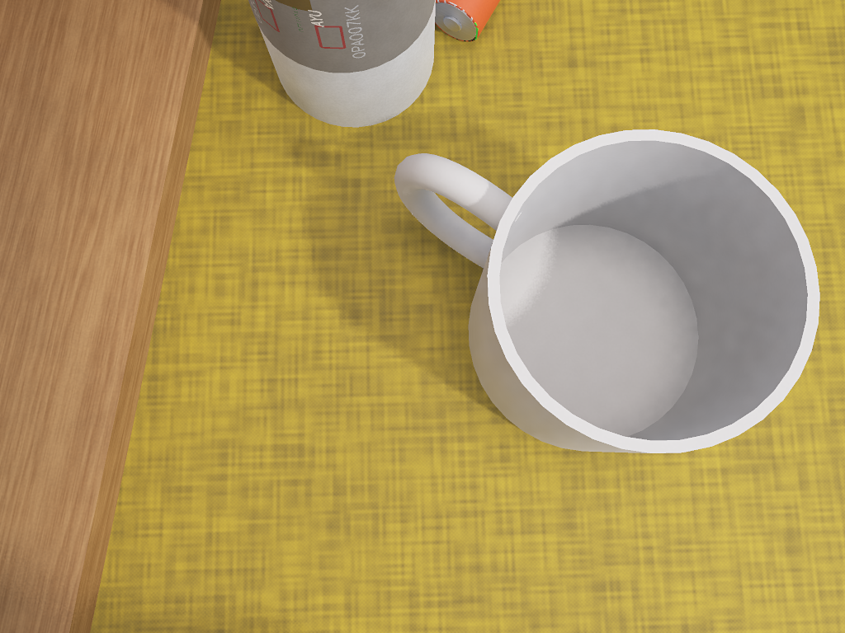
**Along the viewing direction, how far away is the mug seen at column 630, row 290?**
25.5cm

**How far away from the viewer does point column 366, row 187 sit?**
26.6cm

**Tell me how far into the scene point column 104, row 279 sits, measured from the camera.**
24.4cm

**How far is point column 133, row 74 from the mug seen at column 630, row 290?**
19.0cm

**At what distance from the camera does point column 133, row 74 appear?**
25.6cm

**From where the camera stands, is point column 667, row 163 or point column 293, row 518 closer?**
point column 667, row 163

**Depth comparison between point column 2, row 569 and point column 778, row 323: which is farther?**
point column 2, row 569

